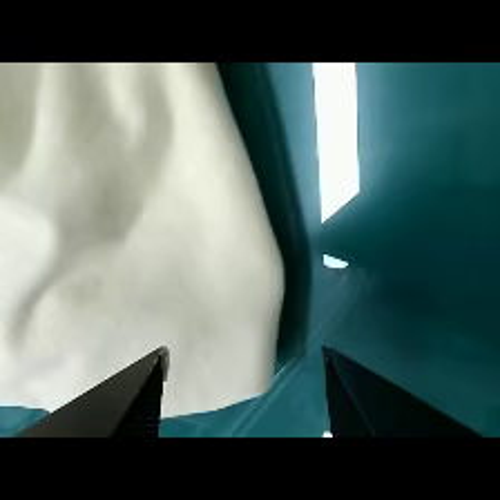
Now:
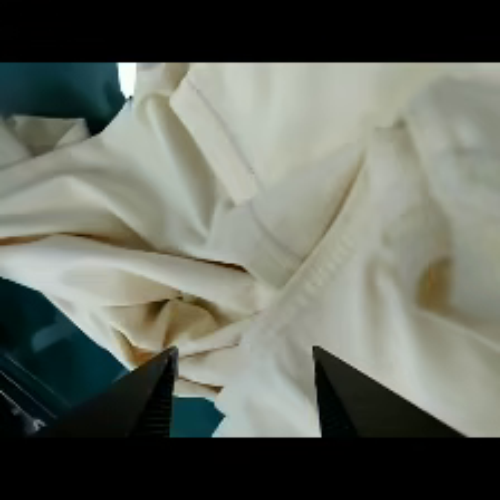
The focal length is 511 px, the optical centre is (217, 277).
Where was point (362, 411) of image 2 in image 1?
on the gripper
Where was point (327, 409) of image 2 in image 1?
on the gripper
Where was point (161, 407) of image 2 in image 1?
on the gripper
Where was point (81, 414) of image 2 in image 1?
on the gripper
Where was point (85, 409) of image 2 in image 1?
on the gripper
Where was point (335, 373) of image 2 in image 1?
on the gripper
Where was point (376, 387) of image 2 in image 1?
on the gripper
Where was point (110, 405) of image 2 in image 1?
on the gripper
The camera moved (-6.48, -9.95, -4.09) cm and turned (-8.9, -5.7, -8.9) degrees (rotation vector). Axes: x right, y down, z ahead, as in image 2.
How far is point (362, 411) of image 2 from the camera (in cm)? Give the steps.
Same point in image 1: it moves with the camera, so can't triangulate
Estimated depth ≈ 11.7 cm
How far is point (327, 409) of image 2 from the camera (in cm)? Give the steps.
Same point in image 1: it moves with the camera, so can't triangulate
Estimated depth ≈ 14.9 cm
